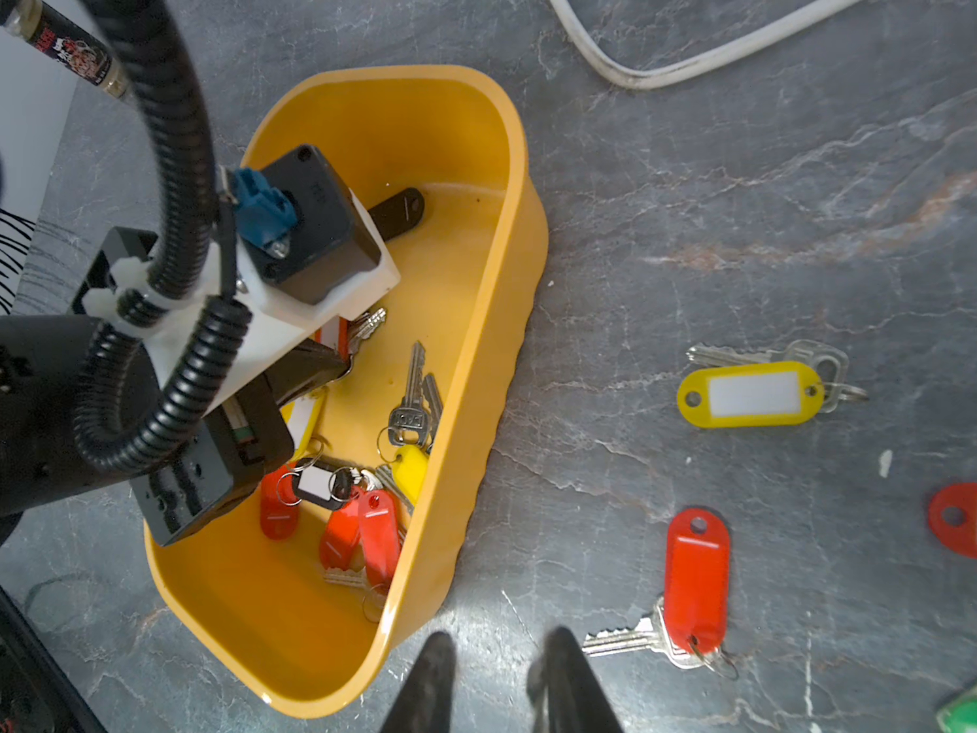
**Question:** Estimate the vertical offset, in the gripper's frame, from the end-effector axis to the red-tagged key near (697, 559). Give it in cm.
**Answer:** 4.2 down

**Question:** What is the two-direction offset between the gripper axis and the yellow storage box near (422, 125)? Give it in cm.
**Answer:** 3.8 left / 9.9 up

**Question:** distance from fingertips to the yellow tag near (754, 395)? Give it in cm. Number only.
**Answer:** 12.9

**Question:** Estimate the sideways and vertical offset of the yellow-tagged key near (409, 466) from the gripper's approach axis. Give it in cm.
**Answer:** 4.8 left / 4.6 down

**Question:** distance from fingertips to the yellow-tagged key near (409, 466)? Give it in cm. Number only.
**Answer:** 13.9

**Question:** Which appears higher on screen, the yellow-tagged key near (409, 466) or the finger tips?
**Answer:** the yellow-tagged key near (409, 466)

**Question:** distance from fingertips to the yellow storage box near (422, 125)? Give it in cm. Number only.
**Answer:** 20.1

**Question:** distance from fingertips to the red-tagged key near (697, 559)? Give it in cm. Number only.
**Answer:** 10.5

